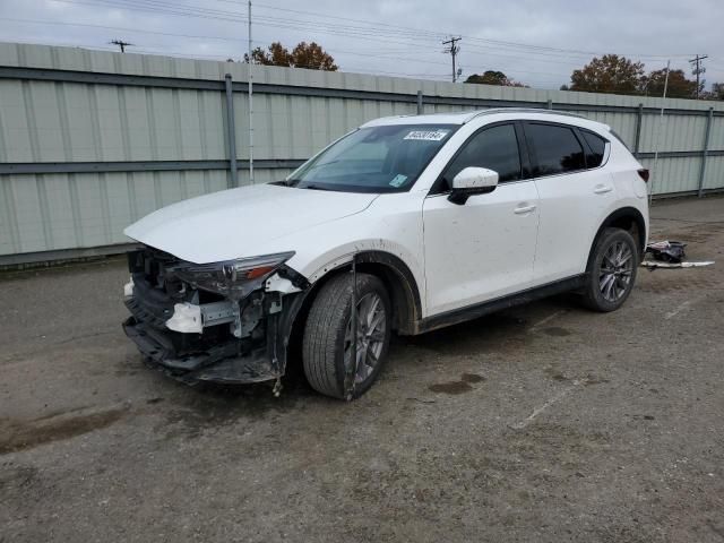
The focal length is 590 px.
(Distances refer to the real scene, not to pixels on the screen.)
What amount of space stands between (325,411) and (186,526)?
47.4 inches

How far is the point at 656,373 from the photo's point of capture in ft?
13.6

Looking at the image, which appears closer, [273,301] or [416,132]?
[273,301]

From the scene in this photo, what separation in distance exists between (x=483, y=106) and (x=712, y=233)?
484 cm

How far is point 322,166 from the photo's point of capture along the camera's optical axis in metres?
4.78

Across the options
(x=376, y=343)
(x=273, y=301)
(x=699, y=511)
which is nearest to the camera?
(x=699, y=511)

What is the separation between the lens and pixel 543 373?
4.18m

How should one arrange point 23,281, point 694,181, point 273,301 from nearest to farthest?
point 273,301 < point 23,281 < point 694,181

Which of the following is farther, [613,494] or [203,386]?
[203,386]

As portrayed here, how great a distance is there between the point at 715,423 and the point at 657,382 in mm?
585

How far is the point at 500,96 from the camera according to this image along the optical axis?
12.2 meters

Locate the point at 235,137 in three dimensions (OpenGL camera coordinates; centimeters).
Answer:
(-188, 200, -872)

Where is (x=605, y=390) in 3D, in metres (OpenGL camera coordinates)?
(1.61, -0.79, -3.87)

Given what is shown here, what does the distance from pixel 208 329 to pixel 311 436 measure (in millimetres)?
833

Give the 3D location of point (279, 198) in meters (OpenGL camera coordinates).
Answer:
(-0.57, 0.51, -4.09)

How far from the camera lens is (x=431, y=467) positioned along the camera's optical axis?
9.81 feet

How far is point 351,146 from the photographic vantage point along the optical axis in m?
4.86

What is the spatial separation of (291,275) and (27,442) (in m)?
1.76

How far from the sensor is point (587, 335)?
5.00m

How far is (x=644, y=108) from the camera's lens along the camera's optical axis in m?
14.6

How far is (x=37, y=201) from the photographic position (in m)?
7.45

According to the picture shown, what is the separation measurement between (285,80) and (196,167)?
6.39 feet
